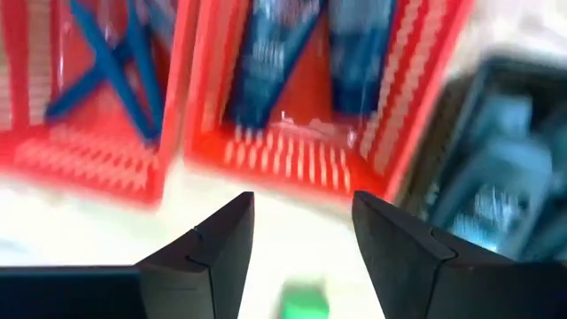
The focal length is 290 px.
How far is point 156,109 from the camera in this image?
0.18m

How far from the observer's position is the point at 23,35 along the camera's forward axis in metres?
0.17

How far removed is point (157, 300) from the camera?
4.0 centimetres

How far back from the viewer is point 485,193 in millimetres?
138

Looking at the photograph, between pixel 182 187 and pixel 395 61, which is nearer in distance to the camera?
pixel 395 61

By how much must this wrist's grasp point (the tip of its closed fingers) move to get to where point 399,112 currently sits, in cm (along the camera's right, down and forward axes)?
(5.2, -4.3, 4.5)

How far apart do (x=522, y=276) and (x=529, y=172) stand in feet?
0.36

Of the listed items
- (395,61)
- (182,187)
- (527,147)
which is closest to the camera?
(527,147)

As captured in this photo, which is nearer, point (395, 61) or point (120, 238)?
point (395, 61)

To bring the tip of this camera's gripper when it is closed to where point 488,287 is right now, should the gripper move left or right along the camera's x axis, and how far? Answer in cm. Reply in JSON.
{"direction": "right", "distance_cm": 2.7}

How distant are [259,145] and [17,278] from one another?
15.2cm

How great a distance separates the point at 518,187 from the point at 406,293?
0.312 ft

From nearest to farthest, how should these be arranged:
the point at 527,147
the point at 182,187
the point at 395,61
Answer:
the point at 527,147 < the point at 395,61 < the point at 182,187

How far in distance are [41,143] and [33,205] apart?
0.294 ft

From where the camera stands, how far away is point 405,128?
14.7cm

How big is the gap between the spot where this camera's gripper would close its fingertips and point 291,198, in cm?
11.1

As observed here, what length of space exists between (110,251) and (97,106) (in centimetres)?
12.6

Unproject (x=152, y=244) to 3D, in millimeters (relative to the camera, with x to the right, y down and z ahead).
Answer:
(-108, 72, 241)

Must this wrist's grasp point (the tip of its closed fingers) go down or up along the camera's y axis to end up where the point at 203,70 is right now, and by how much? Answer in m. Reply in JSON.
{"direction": "up", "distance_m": 0.062}

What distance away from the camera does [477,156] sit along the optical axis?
0.14 metres

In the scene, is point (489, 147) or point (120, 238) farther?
point (120, 238)

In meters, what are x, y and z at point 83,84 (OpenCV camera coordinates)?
(-0.132, -0.049, 0.191)

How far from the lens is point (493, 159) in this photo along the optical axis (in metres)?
0.14

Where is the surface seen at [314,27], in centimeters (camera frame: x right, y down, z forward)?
(2.0, -8.0, 17.6)

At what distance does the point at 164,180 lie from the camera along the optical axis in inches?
6.25

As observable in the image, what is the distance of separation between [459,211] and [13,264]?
0.35 m

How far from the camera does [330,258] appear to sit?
23.5 centimetres
